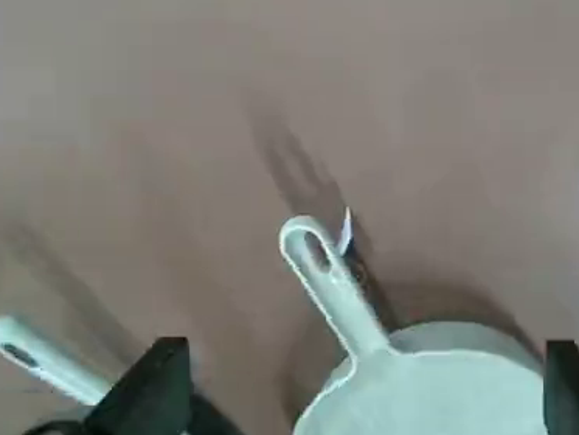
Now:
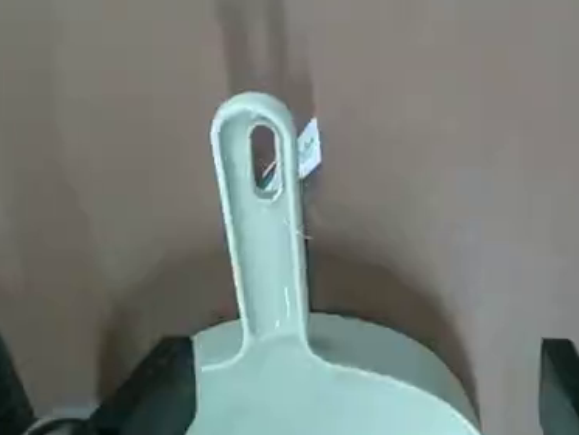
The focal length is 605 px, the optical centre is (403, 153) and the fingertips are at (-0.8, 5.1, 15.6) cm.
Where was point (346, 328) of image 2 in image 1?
[420, 330]
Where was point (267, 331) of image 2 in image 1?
[365, 350]
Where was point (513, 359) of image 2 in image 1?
[545, 313]
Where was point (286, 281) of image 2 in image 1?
[364, 316]
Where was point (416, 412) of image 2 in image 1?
[486, 370]
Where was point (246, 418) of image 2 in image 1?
[380, 413]
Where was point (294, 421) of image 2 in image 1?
[416, 402]
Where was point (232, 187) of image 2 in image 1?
[307, 275]
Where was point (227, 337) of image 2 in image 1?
[347, 361]
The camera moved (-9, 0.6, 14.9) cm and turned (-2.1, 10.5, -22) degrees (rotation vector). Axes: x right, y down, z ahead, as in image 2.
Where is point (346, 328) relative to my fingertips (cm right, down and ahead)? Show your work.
Match in image 1: (420, 330)
Lens distortion: small
With the camera's turn undone = (420, 330) rotated by (2.1, -10.5, 22) degrees = (247, 282)
Parallax in x = 247 − 346 = -99 px
Pixels from centre = 247 − 403 = -156 px
Depth = (focal length × move right − pixels from centre × move ahead) ÷ parallax = (605 × (-9) − (-156) × 14.9) ÷ (-99) = (-5445 − (-2324.4)) ÷ (-99) = -3120.6 ÷ (-99) = 31.5 cm
Right of the camera = (x − centre x) × depth ÷ focal length = (346 − 403) × 31.5 ÷ 605 = -3.0 cm
Down from the camera = (y − centre y) × depth ÷ focal length = (328 − 153) × 31.5 ÷ 605 = 9.1 cm
From the fingertips = (right, down, depth) − fingertips = (-3.0, 9.1, 31.5) − (-0.8, 5.1, 15.6) = (-2.2, 4.0, 15.9) cm
Between the fingers? no
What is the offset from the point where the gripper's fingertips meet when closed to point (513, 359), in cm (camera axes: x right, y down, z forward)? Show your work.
Match in image 1: (545, 313)
Lens distortion: small
With the camera's turn undone = (545, 313) rotated by (2.1, -10.5, 22) degrees = (370, 307)
Parallax in x = 370 − 513 = -143 px
Pixels from centre = 370 − 403 = -33 px
Depth = (focal length × move right − pixels from centre × move ahead) ÷ parallax = (605 × (-9) − (-33) × 14.9) ÷ (-143) = (-5445 − (-491.7)) ÷ (-143) = -4953.3 ÷ (-143) = 34.6 cm
Right of the camera = (x − centre x) × depth ÷ focal length = (513 − 403) × 34.6 ÷ 605 = 6.3 cm
Down from the camera = (y − centre y) × depth ÷ focal length = (359 − 153) × 34.6 ÷ 605 = 11.8 cm
From the fingertips = (right, down, depth) − fingertips = (6.3, 11.8, 34.6) − (-0.8, 5.1, 15.6) = (7.1, 6.7, 19.0) cm
Between the fingers? no
